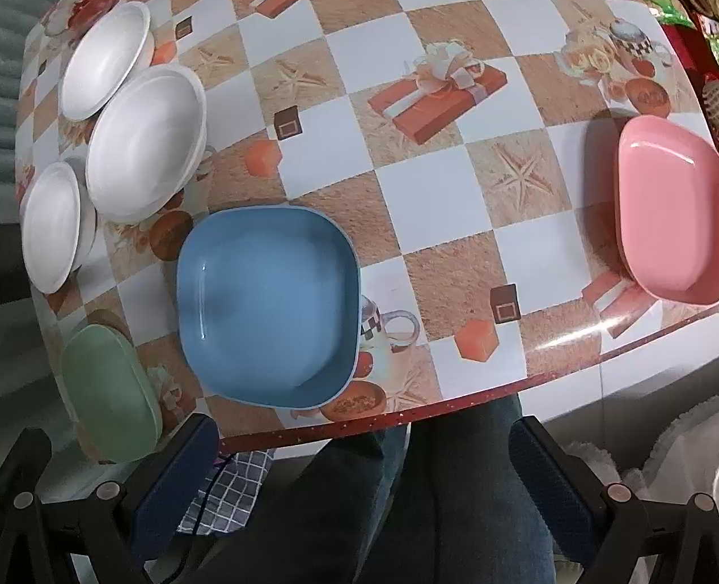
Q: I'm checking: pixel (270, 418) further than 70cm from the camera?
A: Nope.
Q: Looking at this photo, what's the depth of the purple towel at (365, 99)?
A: No purple towel in this image.
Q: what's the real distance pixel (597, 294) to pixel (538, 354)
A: 7.0cm.
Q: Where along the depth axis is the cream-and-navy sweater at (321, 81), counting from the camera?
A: Not found.
